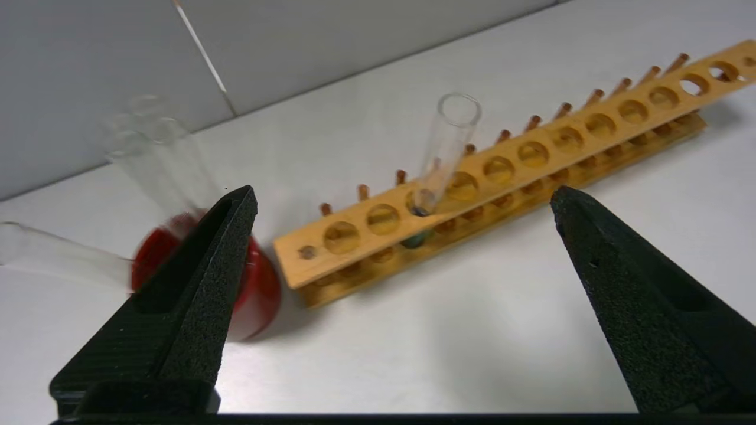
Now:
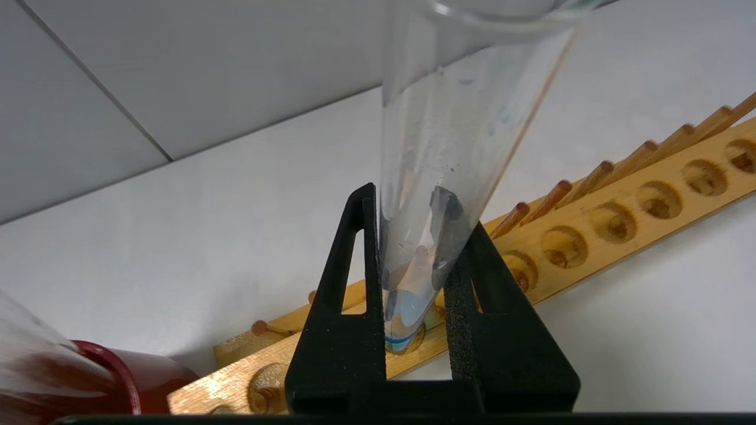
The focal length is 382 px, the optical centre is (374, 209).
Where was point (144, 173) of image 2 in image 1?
[216, 126]
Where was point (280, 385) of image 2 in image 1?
[343, 236]
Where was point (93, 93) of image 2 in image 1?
[193, 58]
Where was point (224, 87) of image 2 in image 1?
[282, 57]
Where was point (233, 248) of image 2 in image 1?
[289, 179]
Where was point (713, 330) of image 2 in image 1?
[651, 233]
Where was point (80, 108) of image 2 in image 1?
[182, 70]
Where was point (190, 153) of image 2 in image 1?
[251, 112]
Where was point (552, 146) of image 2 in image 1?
[534, 104]
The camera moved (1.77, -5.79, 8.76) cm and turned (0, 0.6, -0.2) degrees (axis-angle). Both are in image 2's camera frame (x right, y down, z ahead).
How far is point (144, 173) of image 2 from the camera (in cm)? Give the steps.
Same point in image 1: (216, 126)
Lens distortion: small
With the camera's turn undone = (216, 126) rotated by (0, -0.6, 0.2) degrees = (212, 125)
Parallax in x = 212 - 144 = 68 px
Pixels from centre = 212 - 374 = -162 px
Depth = (focal length * move right - pixels from centre * move ahead) / parallax = (382 * 1.77 - (-162) * 8.76) / 68 = (676.14 - (-1419.12)) / 68 = 2095.26 / 68 = 30.8 cm
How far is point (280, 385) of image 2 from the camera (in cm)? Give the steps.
Same point in image 1: (343, 236)
Lens distortion: small
With the camera's turn undone = (343, 236) rotated by (0, -0.6, 0.2) degrees = (339, 236)
Parallax in y = 236 - 385 = -149 px
Pixels from centre = 236 - 209 = 27 px
Depth = (focal length * move down - pixels from centre * move ahead) / parallax = (382 * (-5.79) - 27 * 8.76) / (-149) = (-2211.78 - 236.52) / (-149) = -2448.3 / (-149) = 16.4 cm
